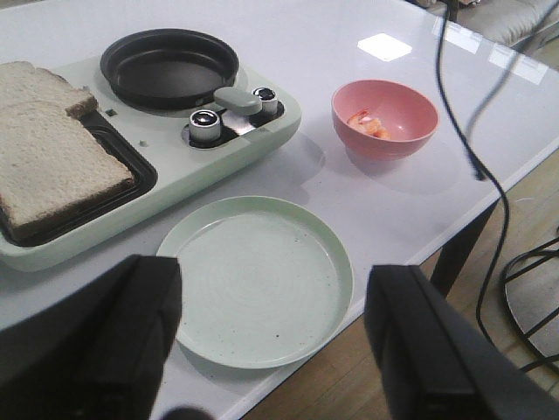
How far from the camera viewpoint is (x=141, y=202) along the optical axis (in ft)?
1.319

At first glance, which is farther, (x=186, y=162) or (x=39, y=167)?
(x=186, y=162)

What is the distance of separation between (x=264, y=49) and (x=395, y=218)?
41.0cm

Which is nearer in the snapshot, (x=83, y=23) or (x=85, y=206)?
(x=85, y=206)

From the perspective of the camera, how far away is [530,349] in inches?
47.88

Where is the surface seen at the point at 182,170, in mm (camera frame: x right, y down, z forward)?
(-99, -21, 431)

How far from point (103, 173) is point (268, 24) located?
534 millimetres

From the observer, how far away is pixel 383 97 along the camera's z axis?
591mm

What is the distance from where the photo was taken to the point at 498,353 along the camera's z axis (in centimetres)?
7.8

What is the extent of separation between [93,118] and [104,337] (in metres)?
0.442

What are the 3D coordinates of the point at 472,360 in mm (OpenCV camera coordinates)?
(34, 30, 76)

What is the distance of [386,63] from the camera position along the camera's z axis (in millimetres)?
742

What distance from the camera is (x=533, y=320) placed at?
4.206 feet

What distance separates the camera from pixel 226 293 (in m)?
0.396

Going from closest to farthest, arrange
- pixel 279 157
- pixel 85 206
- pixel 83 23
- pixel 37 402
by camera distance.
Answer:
1. pixel 37 402
2. pixel 85 206
3. pixel 279 157
4. pixel 83 23

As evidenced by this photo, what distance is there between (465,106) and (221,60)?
37.7cm

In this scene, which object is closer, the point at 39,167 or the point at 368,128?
the point at 39,167

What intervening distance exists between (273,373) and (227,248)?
0.131m

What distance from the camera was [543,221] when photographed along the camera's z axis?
62.10 inches

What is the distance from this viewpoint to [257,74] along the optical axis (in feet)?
1.874

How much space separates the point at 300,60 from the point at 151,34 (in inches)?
9.95

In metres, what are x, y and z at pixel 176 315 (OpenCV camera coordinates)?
(-0.026, 0.031, 0.108)

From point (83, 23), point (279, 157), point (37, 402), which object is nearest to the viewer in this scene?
point (37, 402)
